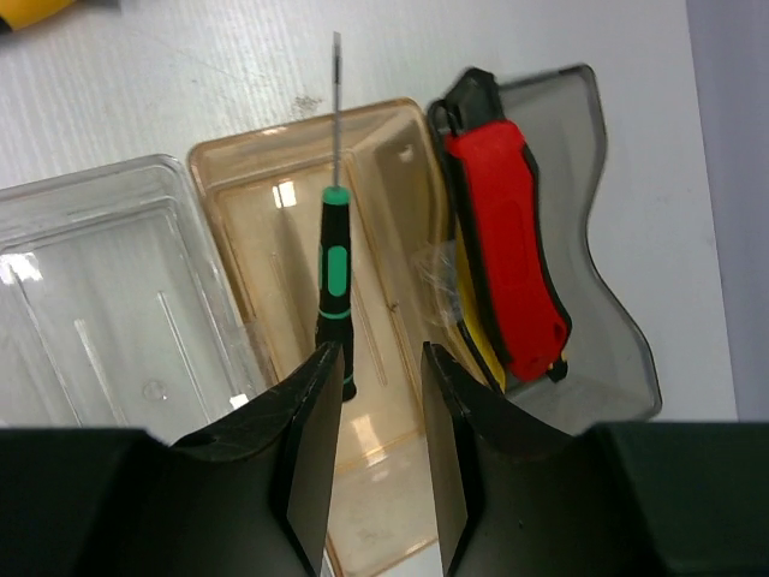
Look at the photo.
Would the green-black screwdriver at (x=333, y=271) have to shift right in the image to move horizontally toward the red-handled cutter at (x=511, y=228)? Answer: yes
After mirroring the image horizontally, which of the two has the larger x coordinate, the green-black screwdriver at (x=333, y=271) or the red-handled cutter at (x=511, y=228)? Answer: the green-black screwdriver
